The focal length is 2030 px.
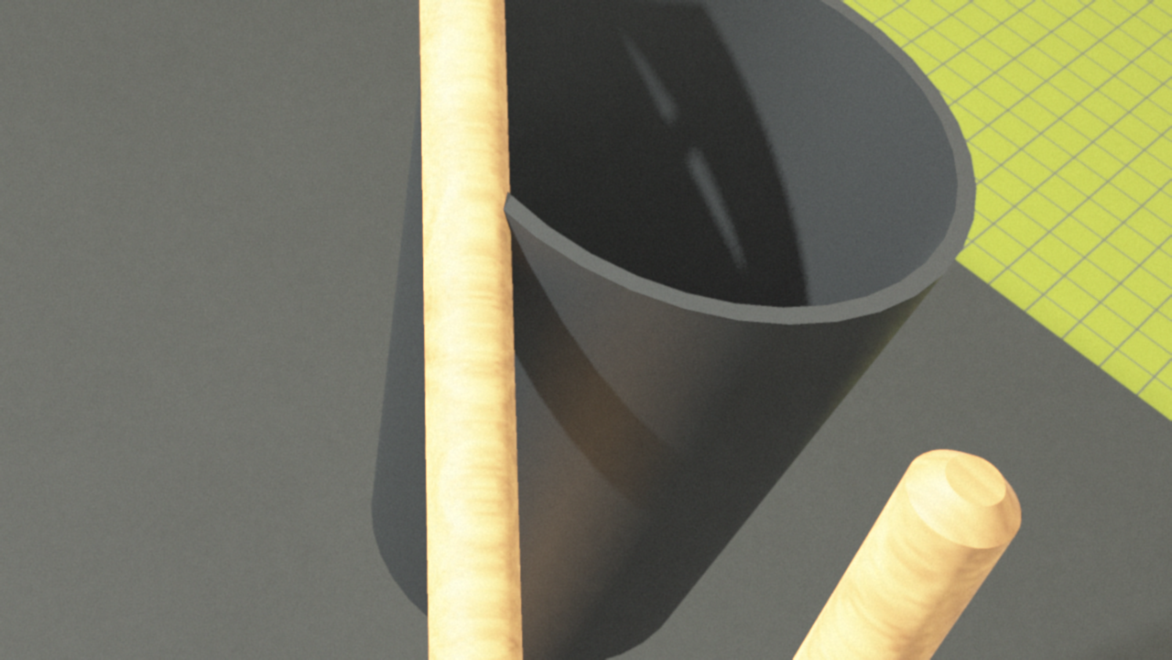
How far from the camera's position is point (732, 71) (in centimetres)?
33.6

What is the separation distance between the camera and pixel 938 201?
1.004ft

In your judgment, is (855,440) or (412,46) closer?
(855,440)

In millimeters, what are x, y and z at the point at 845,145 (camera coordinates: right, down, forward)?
(42, -30, 329)

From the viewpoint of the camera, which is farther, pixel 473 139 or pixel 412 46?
pixel 412 46

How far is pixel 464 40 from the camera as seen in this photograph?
27.5cm

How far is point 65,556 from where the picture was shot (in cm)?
56.7

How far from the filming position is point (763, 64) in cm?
33.4

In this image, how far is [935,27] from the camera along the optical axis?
2340mm

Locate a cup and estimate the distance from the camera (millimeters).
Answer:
(699, 203), 351 millimeters

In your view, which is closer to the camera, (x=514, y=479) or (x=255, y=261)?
(x=514, y=479)

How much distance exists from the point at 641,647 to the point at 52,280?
216 millimetres

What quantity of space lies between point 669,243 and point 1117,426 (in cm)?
40.8

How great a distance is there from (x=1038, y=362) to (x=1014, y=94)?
5.287 feet

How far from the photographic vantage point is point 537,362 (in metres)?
0.285

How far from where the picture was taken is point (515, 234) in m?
0.271

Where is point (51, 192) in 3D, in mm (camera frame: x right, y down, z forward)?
(-174, -45, 661)

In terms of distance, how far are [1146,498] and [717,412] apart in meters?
0.454
